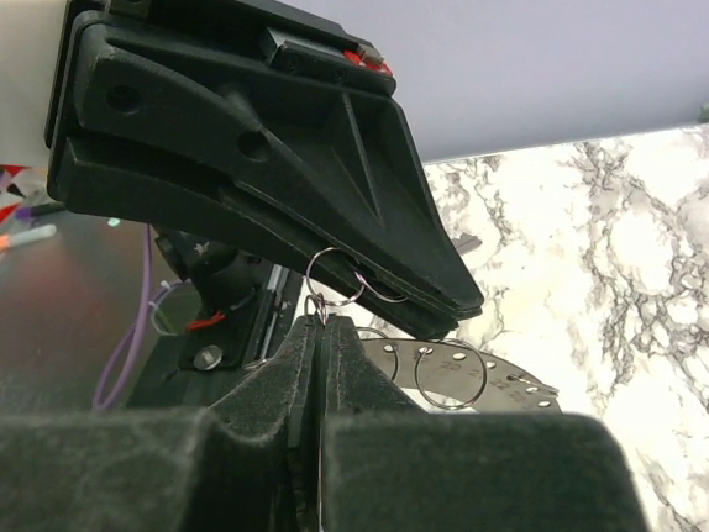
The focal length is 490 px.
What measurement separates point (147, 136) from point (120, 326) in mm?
511

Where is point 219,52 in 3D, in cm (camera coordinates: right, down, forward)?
(-3.6, -5.7, 12.8)

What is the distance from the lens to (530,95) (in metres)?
0.65

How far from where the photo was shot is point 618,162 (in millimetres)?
579

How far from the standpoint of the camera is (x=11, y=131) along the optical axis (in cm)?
13.3

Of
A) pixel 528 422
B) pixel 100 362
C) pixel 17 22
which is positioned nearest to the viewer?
pixel 528 422

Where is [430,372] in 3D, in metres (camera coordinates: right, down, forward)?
(0.025, 0.034, 0.158)

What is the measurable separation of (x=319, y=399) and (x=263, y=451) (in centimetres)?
4.3

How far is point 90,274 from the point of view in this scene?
2.187 feet

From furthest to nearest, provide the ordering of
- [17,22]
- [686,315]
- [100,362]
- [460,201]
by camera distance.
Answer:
1. [460,201]
2. [100,362]
3. [686,315]
4. [17,22]

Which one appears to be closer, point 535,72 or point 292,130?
point 292,130

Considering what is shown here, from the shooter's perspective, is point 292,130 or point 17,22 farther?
point 292,130

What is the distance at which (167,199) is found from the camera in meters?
0.14

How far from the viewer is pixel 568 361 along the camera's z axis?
40.4cm

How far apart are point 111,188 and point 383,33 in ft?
1.86

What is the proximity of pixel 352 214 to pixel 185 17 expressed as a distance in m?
0.07

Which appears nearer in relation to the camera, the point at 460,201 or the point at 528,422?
the point at 528,422

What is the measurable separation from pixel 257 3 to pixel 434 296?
100mm

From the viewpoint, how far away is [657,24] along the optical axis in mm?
577

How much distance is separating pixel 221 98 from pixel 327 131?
45 millimetres

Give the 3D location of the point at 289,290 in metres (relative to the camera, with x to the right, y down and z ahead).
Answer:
(-0.075, 0.028, 0.559)

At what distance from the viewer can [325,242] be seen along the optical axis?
146mm

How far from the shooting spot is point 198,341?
0.52m
